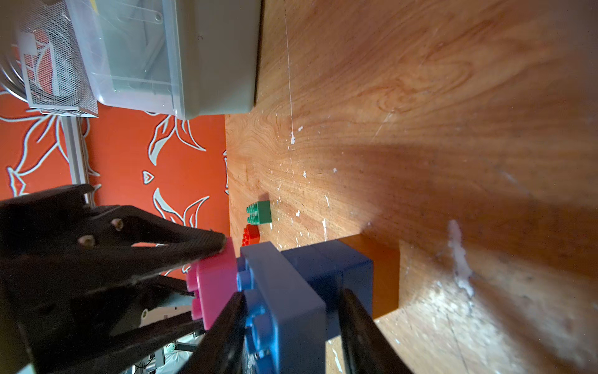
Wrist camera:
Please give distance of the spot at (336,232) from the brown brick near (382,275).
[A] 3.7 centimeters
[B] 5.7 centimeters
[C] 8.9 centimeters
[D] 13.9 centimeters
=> [B] 5.7 centimeters
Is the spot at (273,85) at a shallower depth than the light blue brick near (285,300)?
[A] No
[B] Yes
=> [A] No
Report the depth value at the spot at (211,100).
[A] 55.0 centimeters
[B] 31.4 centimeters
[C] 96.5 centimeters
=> [B] 31.4 centimeters
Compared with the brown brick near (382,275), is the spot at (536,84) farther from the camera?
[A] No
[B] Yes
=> [A] No
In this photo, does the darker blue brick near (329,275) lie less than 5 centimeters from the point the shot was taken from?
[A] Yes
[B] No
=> [B] No
